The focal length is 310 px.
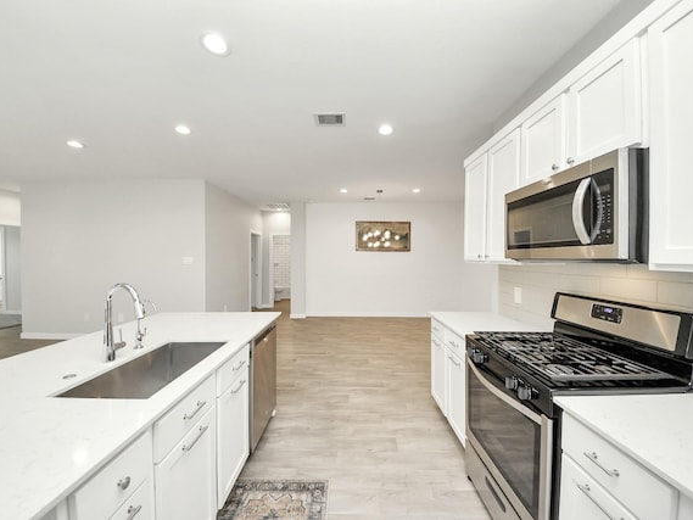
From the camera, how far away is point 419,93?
2.30 meters

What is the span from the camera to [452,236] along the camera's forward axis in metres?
6.88

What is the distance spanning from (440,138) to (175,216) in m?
4.24

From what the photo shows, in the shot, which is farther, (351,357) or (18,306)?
(18,306)

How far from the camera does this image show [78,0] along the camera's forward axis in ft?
4.90

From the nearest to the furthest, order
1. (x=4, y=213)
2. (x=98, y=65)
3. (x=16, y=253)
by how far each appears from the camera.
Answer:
(x=98, y=65) → (x=4, y=213) → (x=16, y=253)

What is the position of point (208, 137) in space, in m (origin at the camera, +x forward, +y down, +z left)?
(3.20, -1.29, 1.44)

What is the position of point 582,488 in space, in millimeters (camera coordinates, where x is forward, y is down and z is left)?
(998, 750, -775)

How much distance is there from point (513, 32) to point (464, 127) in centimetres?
127

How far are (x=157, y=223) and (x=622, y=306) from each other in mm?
5763

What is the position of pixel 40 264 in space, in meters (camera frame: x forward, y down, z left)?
(5.10, 0.08, 5.10)

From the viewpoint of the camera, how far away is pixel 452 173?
4523 millimetres

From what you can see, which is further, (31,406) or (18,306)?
(18,306)

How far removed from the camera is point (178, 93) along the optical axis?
7.62 ft

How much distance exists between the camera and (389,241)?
690 cm

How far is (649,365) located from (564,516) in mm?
712

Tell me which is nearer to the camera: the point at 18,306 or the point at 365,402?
the point at 365,402

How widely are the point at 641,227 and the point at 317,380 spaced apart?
3.09 m

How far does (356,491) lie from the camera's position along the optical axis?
1831 mm

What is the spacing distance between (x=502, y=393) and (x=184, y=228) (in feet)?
16.7

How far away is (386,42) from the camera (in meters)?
1.75

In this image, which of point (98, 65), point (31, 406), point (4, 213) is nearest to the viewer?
point (31, 406)

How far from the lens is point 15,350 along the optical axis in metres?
4.56
